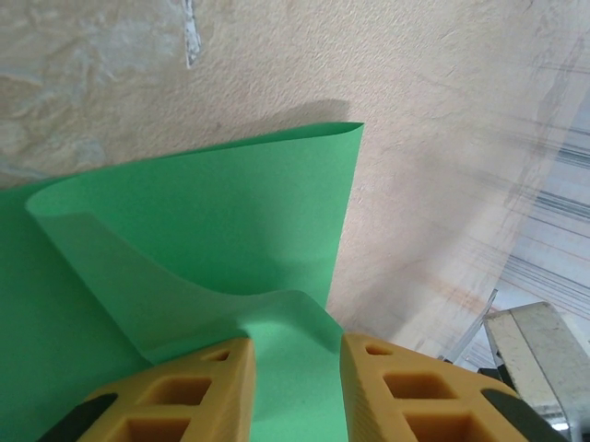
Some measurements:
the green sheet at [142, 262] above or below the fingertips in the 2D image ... above
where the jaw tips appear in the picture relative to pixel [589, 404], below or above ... above
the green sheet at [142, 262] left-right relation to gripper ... left
